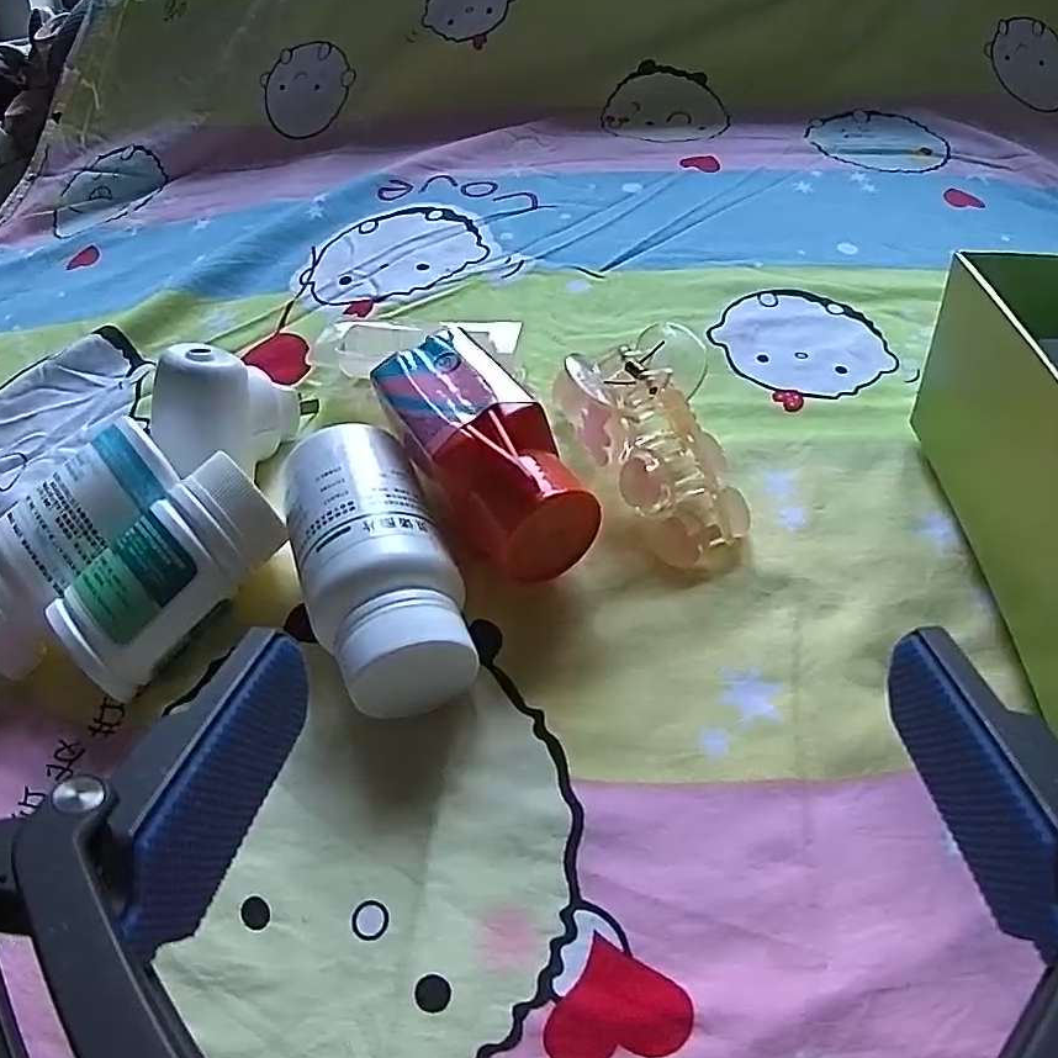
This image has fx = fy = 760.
**Would you mind estimating how wide the red cup-like container near 496,460 is?**
Roughly 3.8 cm.

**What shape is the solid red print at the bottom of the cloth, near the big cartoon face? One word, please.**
Heart

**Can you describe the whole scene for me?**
A gripper with two open jaws is held over a colourful cloth printed with cartoon faces, hearts and stars. White bottles, a shiny red container and a translucent hair claw clip lie in a group on the cloth. Part of a green box shows at the right edge.

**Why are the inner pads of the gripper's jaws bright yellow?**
They aren't yellow; they're dark blue.

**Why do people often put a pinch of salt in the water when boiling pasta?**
Salt seasons the pasta as it cooks, giving it more flavour.

